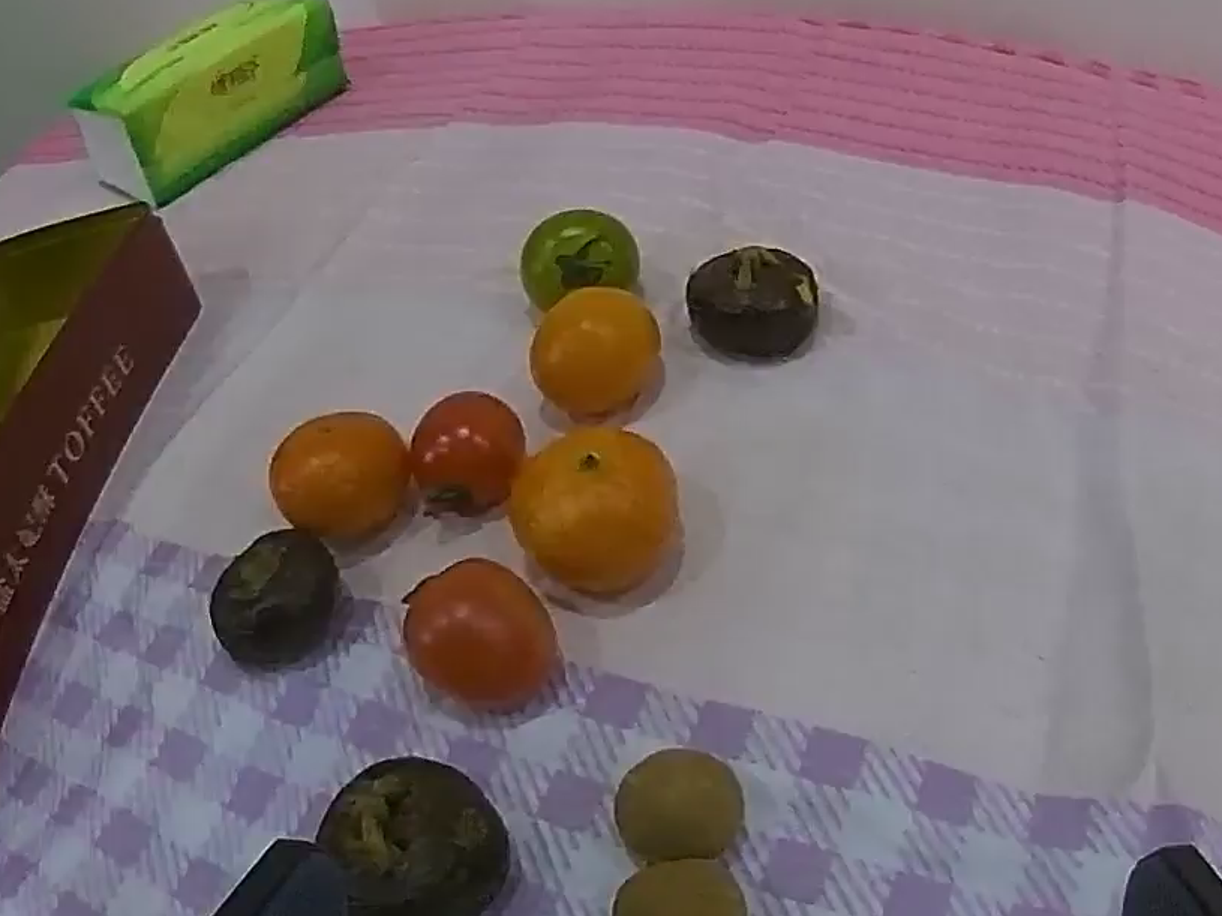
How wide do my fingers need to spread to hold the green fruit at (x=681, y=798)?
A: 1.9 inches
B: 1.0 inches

B: 1.0 inches

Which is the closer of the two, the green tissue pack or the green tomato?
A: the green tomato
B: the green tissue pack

A: the green tomato

